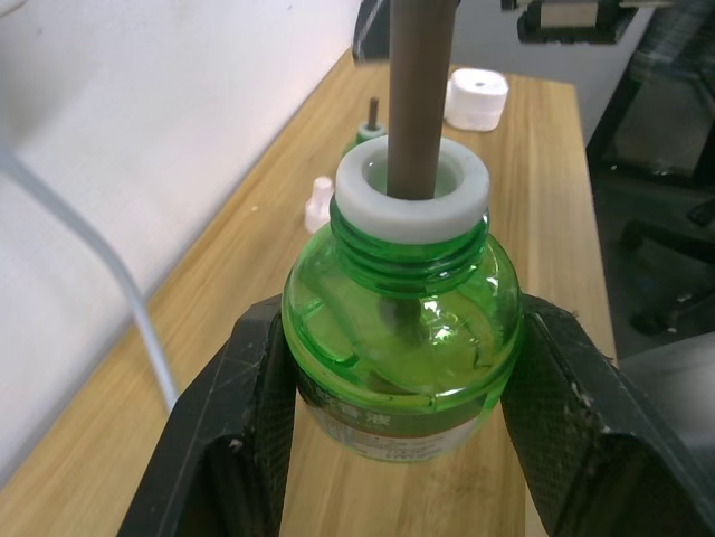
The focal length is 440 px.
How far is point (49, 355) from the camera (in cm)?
22.1
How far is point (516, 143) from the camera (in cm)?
46.1
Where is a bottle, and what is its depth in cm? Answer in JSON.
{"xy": [400, 310], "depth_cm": 6.7}
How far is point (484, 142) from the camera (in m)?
0.461
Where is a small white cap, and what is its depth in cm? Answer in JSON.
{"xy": [314, 209], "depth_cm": 33.5}
